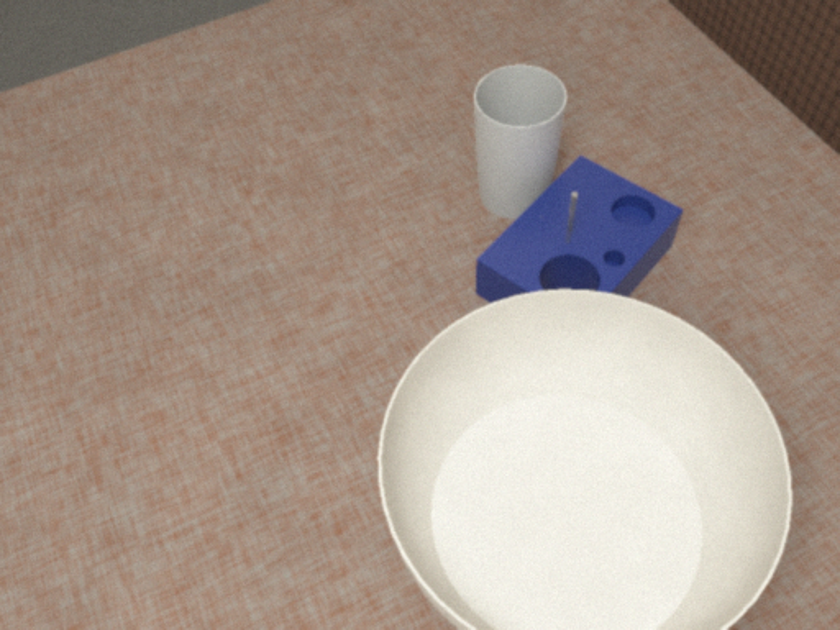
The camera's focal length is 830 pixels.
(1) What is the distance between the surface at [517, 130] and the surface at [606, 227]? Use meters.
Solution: about 0.109 m
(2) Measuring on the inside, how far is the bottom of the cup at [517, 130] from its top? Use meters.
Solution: about 0.111 m
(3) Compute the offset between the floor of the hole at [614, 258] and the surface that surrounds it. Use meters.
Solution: about 0.015 m
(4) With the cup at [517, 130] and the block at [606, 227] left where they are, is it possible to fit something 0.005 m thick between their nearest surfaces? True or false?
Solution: true
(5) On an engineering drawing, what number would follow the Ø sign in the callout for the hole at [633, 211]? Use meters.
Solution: about 0.036 m
